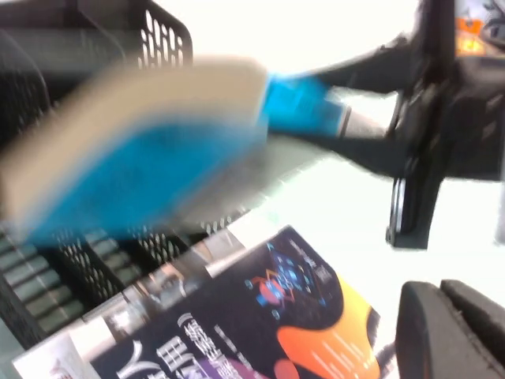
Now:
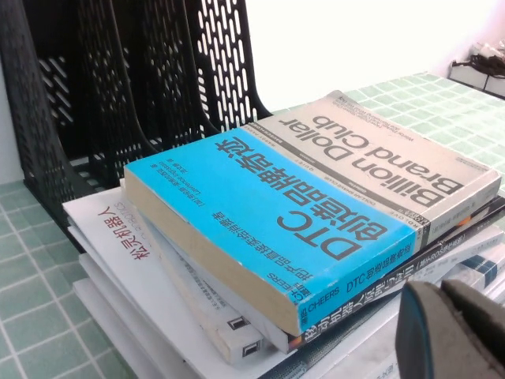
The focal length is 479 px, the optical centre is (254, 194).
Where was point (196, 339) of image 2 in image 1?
out of view
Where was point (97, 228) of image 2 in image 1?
out of view
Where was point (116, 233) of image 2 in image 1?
out of view
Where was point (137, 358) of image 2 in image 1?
out of view
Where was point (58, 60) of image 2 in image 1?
out of view
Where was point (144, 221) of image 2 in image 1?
out of view
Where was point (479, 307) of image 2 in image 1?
on the gripper
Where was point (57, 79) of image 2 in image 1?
out of view
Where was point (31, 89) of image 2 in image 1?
out of view
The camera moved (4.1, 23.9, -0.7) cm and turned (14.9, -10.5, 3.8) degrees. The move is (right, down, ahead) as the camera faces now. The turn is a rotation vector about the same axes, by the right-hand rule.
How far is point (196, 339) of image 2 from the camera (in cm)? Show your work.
In image 1: out of view, so can't triangulate
Depth by eye ≈ 28.9 cm
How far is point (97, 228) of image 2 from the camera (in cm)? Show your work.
In image 1: out of view, so can't triangulate
Depth by eye ≈ 36.0 cm
